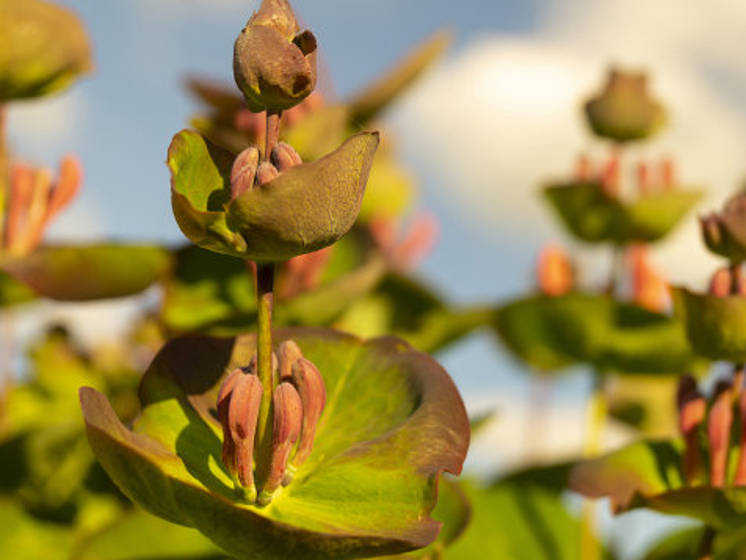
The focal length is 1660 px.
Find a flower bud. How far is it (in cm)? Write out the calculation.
Pixel: (242, 430)
Edges: (245, 372), (246, 499)
Apparent size = √((246 - 245)² + (499 - 372)²) = 127 px
Real size ≈ 2.0 cm
Distance from the camera = focal length · real size / apparent size = 1660 · 2.0 / 127 = 26.1 cm
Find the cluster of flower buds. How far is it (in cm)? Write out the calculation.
Pixel: (286, 422)
Edges: (245, 498), (295, 344)
Apparent size = √((295 - 245)² + (498 - 344)²) = 162 px
Real size ≈ 2.6 cm
Distance from the camera = focal length · real size / apparent size = 1660 · 2.6 / 162 = 26.6 cm
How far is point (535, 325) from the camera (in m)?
0.483
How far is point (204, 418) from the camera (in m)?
0.291
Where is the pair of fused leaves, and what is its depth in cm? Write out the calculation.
Pixel: (339, 474)
Edges: (91, 443), (464, 455)
Apparent size = √((464 - 91)² + (455 - 443)²) = 373 px
Real size ≈ 6.2 cm
Distance from the camera = focal length · real size / apparent size = 1660 · 6.2 / 373 = 27.6 cm
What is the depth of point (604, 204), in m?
0.469
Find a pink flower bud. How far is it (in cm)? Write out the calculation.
Pixel: (281, 436)
Edges: (268, 502), (292, 385)
Apparent size = √((292 - 268)² + (502 - 385)²) = 119 px
Real size ≈ 1.9 cm
Distance from the camera = focal length · real size / apparent size = 1660 · 1.9 / 119 = 26.5 cm
